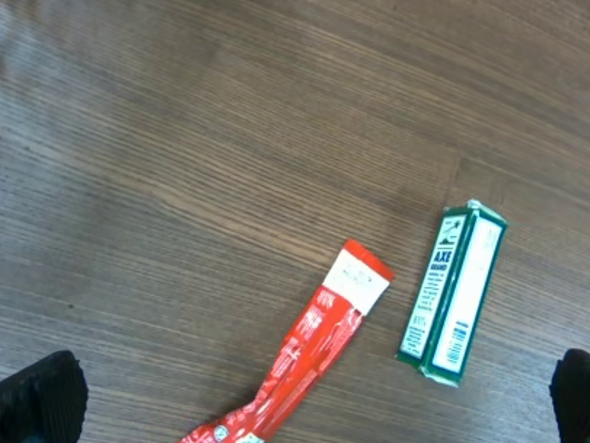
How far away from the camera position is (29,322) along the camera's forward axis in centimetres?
23.9

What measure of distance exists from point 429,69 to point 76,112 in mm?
210

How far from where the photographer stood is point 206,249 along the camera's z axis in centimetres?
26.0

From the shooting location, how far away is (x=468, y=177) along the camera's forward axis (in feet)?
0.977

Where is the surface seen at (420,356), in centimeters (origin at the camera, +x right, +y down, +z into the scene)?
(6.9, 7.4, 25.6)

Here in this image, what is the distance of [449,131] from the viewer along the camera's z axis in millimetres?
298

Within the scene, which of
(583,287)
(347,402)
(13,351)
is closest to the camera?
(13,351)

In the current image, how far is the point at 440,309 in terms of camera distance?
0.840 feet

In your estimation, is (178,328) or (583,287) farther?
(583,287)

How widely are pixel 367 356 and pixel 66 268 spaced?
16.9 cm

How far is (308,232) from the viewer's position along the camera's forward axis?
27.2cm

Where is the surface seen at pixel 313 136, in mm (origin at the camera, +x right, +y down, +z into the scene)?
(11, -50, 278)

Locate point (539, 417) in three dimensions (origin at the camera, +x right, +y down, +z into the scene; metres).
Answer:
(0.156, 0.125, 0.294)

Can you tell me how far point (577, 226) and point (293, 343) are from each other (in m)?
0.212

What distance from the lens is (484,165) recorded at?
301 mm

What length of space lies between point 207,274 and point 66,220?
0.076m

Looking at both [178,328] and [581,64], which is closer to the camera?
[178,328]

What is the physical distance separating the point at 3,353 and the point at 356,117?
0.223 m

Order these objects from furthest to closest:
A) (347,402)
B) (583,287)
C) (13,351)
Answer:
(583,287) → (347,402) → (13,351)

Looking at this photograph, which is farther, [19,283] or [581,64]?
[581,64]

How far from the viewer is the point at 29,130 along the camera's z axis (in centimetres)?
24.6

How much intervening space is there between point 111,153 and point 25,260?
0.067 metres

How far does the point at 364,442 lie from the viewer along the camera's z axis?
0.269 m
